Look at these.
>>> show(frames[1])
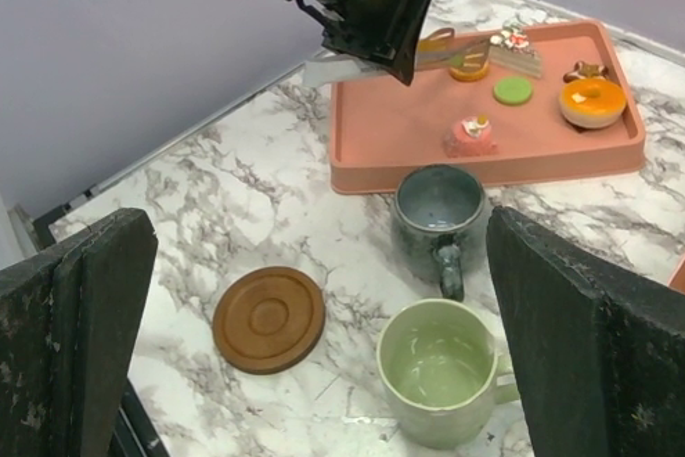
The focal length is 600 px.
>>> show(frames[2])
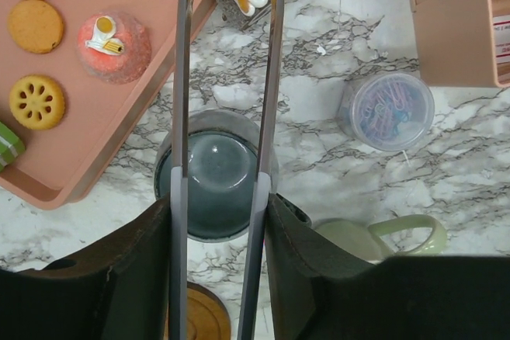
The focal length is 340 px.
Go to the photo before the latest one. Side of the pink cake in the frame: right.
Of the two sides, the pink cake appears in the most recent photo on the left.
